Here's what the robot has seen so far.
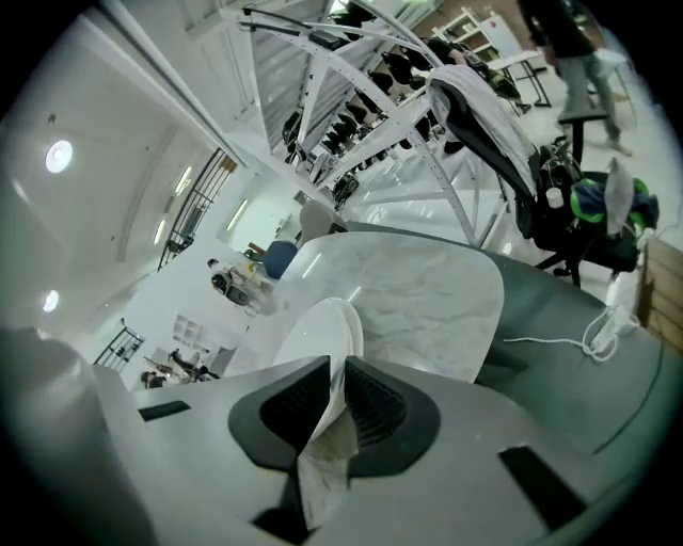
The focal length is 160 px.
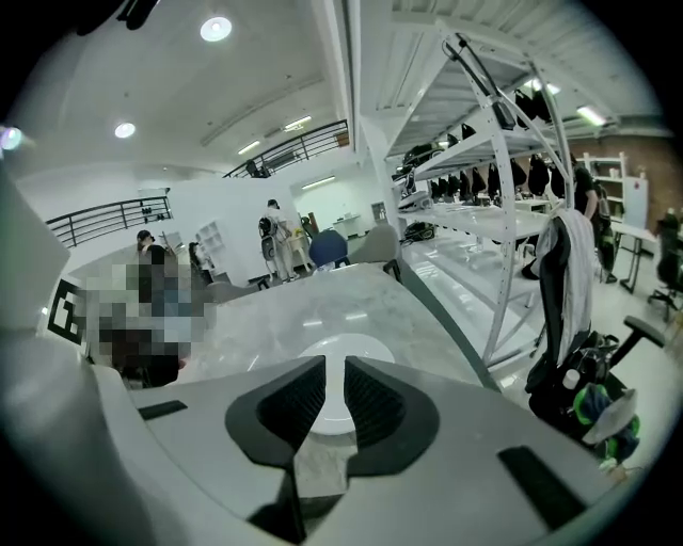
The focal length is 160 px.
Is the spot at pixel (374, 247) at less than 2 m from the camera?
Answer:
yes
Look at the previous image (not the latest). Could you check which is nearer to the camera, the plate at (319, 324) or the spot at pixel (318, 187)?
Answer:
the plate at (319, 324)
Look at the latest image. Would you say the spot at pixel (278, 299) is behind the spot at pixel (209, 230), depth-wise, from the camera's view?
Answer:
no
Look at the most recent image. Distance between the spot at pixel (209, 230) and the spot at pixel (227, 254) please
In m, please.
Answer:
0.84 m
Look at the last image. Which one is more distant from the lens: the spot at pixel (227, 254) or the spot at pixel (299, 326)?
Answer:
the spot at pixel (227, 254)
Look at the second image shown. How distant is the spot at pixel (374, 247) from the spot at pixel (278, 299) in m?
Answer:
0.84 m
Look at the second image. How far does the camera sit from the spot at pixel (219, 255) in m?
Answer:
3.73 m
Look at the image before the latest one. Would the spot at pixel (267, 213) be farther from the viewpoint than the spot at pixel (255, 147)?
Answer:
yes
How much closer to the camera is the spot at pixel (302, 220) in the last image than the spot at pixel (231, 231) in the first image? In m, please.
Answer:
1.24 m
